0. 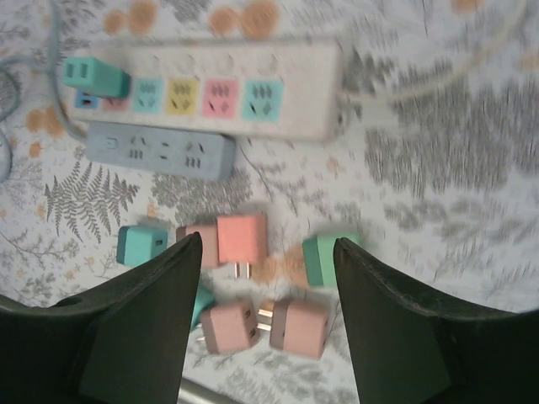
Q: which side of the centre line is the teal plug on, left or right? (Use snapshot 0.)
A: left
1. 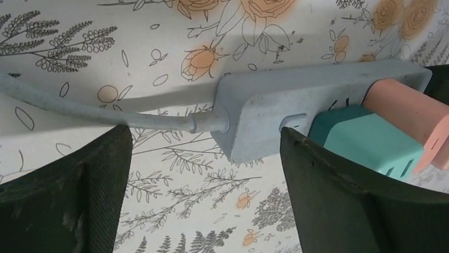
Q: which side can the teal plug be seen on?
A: right
